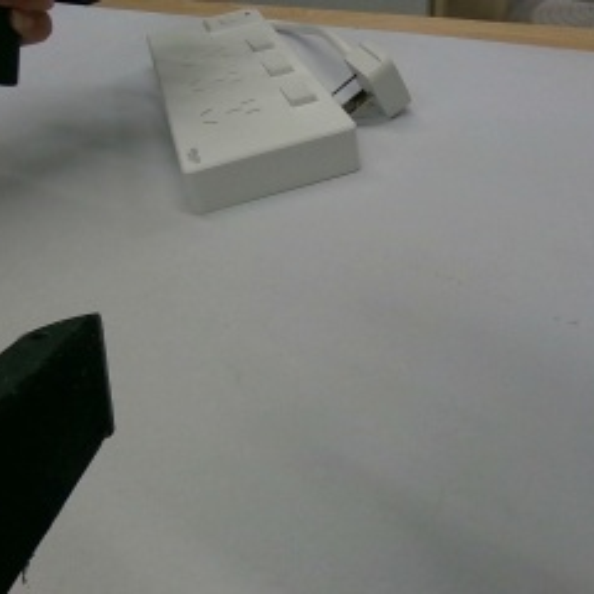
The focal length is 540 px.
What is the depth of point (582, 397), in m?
0.165
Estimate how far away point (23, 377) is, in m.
0.072
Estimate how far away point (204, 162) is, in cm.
24.9
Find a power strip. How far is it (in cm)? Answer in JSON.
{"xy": [263, 134], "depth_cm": 25.9}
